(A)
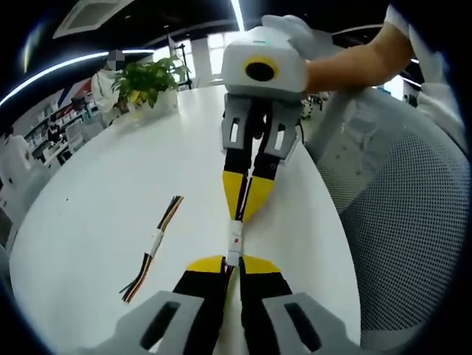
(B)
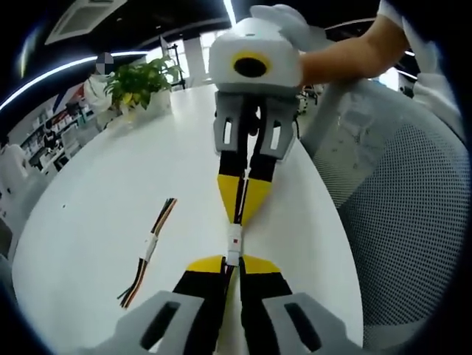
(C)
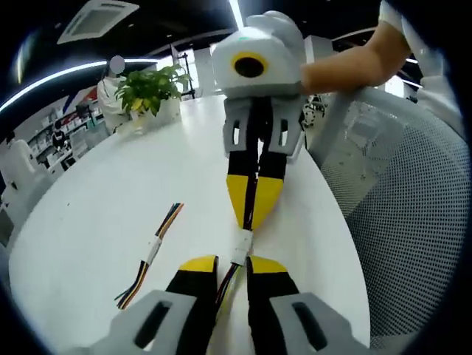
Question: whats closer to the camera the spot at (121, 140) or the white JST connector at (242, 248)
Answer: white JST connector at (242, 248)

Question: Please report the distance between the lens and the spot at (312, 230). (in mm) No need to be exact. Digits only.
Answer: 149

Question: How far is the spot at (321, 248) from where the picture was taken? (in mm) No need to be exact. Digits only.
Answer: 130

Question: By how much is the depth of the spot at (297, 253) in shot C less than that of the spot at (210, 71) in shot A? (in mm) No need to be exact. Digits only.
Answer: 3886

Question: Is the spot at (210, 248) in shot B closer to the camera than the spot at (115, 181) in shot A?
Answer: yes

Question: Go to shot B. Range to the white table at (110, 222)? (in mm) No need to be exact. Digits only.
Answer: 185

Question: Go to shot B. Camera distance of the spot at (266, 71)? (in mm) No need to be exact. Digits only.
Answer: 91

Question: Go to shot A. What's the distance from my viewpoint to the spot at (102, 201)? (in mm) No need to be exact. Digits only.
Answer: 225

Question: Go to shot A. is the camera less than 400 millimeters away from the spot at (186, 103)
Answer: no

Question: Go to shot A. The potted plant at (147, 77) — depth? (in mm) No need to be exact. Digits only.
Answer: 478

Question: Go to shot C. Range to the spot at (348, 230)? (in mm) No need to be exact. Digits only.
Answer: 138

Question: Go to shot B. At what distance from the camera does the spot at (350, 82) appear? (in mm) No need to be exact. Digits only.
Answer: 171

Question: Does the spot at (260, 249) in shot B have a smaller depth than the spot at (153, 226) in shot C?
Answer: yes

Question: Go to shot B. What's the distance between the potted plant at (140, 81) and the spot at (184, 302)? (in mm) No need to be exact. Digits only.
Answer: 741

